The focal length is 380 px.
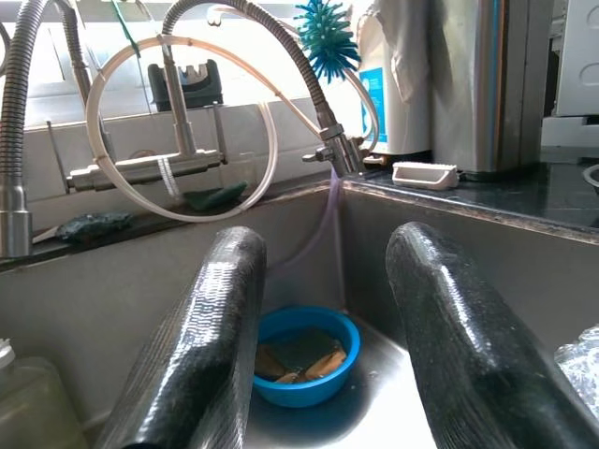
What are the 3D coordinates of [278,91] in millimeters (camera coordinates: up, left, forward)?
(164, 29, 486)

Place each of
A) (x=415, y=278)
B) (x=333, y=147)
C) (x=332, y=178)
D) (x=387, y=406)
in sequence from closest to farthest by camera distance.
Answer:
1. (x=415, y=278)
2. (x=333, y=147)
3. (x=387, y=406)
4. (x=332, y=178)

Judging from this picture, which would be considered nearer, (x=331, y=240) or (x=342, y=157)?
(x=342, y=157)

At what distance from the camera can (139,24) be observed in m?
0.431

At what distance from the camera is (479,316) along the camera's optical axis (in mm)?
61

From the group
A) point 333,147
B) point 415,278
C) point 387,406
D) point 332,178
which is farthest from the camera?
point 332,178

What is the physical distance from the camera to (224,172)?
505 mm

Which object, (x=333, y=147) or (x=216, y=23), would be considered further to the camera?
(x=216, y=23)

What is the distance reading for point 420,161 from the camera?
53.8cm

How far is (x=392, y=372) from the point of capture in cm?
47.6

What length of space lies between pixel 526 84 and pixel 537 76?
21 millimetres

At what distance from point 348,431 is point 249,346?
39.4cm

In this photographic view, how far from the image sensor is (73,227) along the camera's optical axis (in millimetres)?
419

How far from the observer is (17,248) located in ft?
0.861

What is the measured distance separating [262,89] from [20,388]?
0.440m

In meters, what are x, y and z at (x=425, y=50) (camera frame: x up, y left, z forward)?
(0.215, -0.158, 0.482)

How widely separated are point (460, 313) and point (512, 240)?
32.2 cm

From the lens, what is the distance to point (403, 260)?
9.1cm

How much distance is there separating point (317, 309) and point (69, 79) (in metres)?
0.439

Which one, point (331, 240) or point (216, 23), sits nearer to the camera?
point (216, 23)

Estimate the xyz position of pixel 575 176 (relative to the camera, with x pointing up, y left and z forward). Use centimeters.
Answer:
(4.7, -30.4, 41.7)

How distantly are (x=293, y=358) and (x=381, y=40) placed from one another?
43.2 cm

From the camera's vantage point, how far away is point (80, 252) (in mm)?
415
